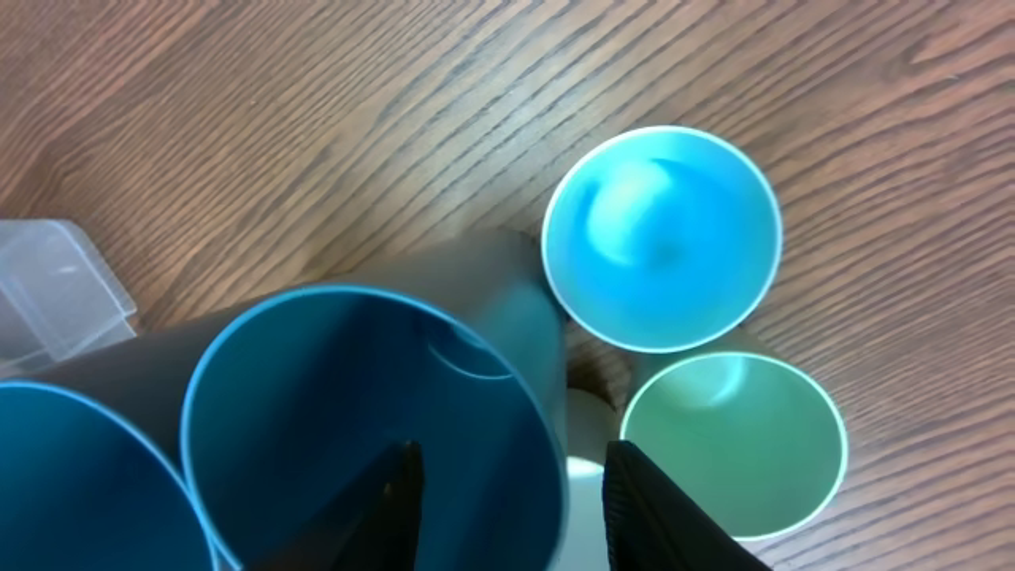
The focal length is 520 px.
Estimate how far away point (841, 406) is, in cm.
25.4
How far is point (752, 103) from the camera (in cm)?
22.9
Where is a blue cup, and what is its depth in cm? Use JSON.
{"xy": [663, 222], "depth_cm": 24.7}
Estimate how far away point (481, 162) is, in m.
0.26
